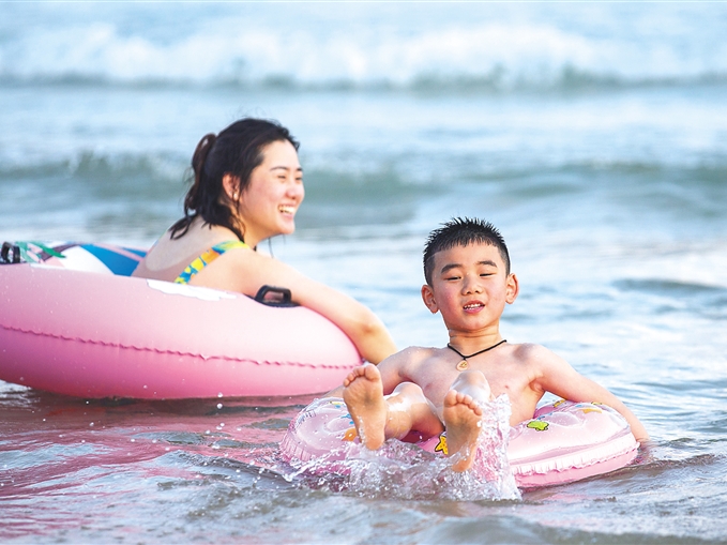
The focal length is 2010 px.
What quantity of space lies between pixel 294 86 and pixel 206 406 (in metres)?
27.8

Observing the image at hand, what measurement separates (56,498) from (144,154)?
19.4 m

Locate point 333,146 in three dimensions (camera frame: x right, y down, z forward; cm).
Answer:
(-39, -166, 2642)

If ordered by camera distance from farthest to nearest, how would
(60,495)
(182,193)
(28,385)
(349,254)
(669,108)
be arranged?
(669,108)
(182,193)
(349,254)
(28,385)
(60,495)

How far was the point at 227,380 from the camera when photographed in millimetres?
9022

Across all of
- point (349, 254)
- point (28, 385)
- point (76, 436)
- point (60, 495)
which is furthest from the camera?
point (349, 254)

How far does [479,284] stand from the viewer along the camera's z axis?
6919 mm

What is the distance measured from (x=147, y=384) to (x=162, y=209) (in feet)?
42.3

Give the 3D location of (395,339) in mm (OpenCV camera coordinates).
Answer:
(175, 369, 10961)

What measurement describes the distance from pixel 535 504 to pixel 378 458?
59 cm

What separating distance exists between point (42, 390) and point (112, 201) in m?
13.2

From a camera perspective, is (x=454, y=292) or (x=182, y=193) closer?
(x=454, y=292)

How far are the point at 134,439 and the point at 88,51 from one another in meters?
32.0

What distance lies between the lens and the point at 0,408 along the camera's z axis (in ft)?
29.3

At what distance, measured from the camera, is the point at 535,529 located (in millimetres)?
5274

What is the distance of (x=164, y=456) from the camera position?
703 centimetres

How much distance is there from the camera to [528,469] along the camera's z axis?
6.33m

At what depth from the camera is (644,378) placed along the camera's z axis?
9.60m

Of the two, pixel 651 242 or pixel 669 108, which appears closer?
pixel 651 242

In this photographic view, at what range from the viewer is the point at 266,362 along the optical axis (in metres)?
9.07

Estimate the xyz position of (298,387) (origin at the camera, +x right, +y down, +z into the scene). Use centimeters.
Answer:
(-30, 53, 928)

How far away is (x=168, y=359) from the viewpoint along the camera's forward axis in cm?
884

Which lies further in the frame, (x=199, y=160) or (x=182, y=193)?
(x=182, y=193)
